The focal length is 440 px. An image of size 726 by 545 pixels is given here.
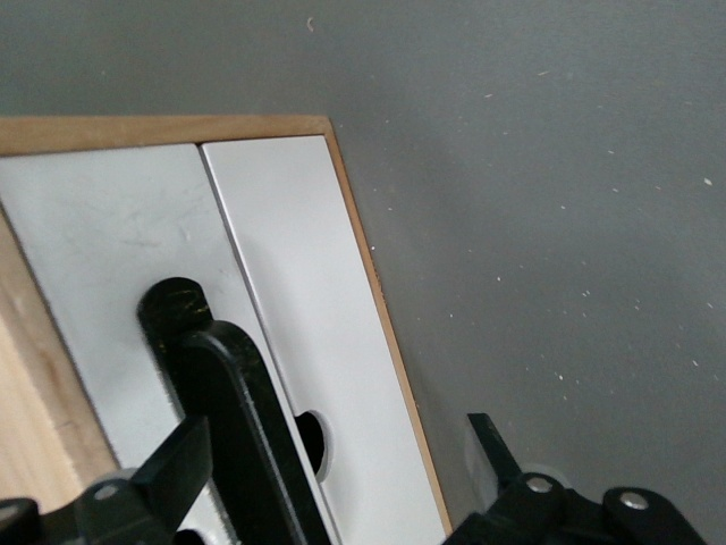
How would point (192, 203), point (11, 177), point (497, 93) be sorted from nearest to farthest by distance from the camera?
1. point (11, 177)
2. point (192, 203)
3. point (497, 93)

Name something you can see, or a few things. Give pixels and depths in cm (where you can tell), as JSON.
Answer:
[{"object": "white-fronted drawer", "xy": [305, 319], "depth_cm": 23.3}, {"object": "stiff black wire handle", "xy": [220, 396]}]

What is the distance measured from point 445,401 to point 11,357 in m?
0.251

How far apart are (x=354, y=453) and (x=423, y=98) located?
20.8 cm

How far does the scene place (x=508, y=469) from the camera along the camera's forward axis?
116 millimetres

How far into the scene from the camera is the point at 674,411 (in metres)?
0.242

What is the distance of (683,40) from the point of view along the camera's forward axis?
194 mm

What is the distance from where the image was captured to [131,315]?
0.159 meters

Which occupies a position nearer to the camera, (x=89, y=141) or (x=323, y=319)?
(x=89, y=141)

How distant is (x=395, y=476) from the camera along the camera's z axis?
0.934 ft

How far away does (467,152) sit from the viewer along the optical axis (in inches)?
9.95

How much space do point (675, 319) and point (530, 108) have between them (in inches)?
5.29

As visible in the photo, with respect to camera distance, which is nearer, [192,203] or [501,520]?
[501,520]

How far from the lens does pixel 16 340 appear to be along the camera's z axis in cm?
12.8

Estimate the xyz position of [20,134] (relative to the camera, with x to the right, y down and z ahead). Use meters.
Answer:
(-0.109, -0.045, 0.138)

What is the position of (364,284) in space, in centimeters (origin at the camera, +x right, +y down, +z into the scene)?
(-0.1, 0.5, 29.2)

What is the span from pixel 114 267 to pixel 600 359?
0.250 metres

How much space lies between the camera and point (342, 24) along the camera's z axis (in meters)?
0.265
